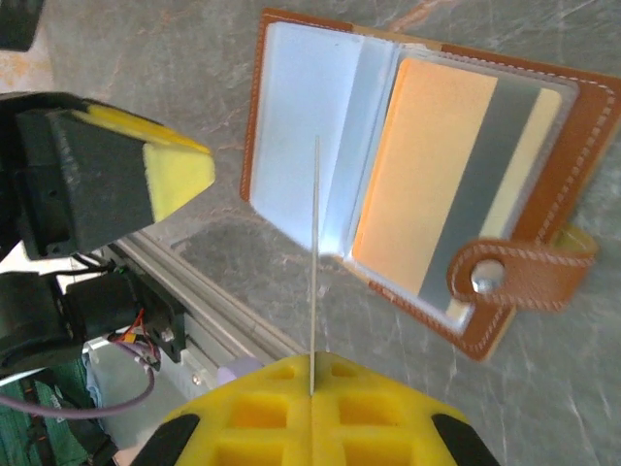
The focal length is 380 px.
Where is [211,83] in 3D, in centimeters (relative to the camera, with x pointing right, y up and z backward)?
(-6.6, 9.3, -24.0)

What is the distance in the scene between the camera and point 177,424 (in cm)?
6.0

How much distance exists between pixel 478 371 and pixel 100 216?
6.70 inches

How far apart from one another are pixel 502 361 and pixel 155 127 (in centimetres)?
19.5

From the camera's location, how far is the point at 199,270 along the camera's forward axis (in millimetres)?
311

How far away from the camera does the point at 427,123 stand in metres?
0.134

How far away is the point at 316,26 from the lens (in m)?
0.167

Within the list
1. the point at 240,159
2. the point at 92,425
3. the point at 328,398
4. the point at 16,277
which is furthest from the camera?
the point at 92,425

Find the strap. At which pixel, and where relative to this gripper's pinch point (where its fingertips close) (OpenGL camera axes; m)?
(514, 281), offset (0.057, 0.021, -0.014)

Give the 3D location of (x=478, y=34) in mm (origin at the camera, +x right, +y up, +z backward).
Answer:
(55, 65, -125)

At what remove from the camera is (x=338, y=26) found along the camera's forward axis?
161 mm

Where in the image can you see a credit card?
[313, 272]

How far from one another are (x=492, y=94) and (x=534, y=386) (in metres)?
0.105

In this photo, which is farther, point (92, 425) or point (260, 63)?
point (92, 425)

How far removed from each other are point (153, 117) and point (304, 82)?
194 millimetres

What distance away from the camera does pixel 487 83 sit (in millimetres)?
118

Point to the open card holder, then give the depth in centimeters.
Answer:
(579, 131), 10.7 centimeters

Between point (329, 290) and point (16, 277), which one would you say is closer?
point (329, 290)

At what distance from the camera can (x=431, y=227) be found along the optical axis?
14.3cm

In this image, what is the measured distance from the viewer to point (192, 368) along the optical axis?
36.6cm
